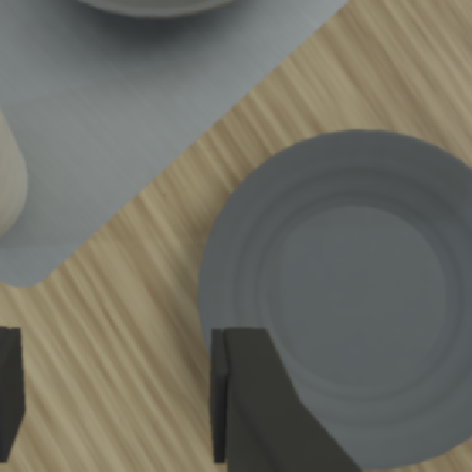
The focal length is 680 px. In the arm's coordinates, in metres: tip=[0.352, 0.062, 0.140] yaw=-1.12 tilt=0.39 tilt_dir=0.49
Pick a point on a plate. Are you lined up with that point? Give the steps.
Plate: at (377, 289)
Going straight down, the gripper lands at: (155, 318)
Error right in the image ≈ 0.104 m
Error up in the image ≈ 0.014 m
Image right, in the arm's axes = (cos(yaw), sin(yaw)) = (cos(-1.12), sin(-1.12)) = (0.436, -0.900)
Image up, in the arm's axes = (-sin(yaw), cos(yaw)) = (0.900, 0.436)
Move = error right × image right + error up × image up = 0.104 × (0.436, -0.900) + 0.014 × (0.900, 0.436) = (0.058, -0.087) m
New position = tip + move = (0.352, 0.062) + (0.058, -0.087) = (0.410, -0.025) m
Distance to move = √(0.058² + (-0.087)²) = 0.105 m
Lined up (within 0.02 m)? 0.105 ≥ 0.02, so no
